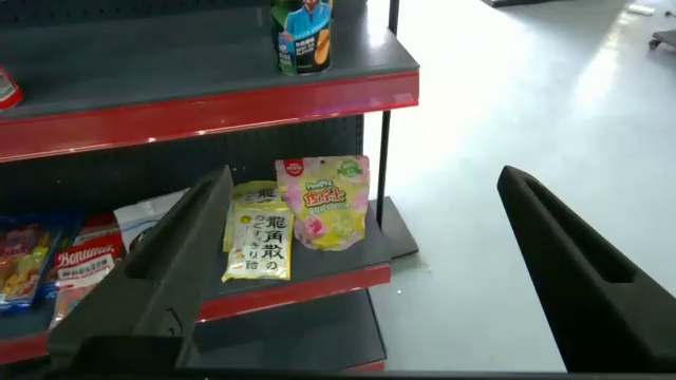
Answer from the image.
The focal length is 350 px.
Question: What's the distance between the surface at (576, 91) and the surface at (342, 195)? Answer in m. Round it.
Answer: 2.4

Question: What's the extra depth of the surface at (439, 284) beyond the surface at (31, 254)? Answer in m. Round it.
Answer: 0.6

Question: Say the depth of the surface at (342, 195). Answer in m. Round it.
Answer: 0.7

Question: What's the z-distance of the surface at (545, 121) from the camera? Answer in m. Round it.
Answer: 2.1

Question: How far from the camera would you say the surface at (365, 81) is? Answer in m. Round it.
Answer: 0.4

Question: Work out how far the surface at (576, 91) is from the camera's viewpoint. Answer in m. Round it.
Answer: 2.3

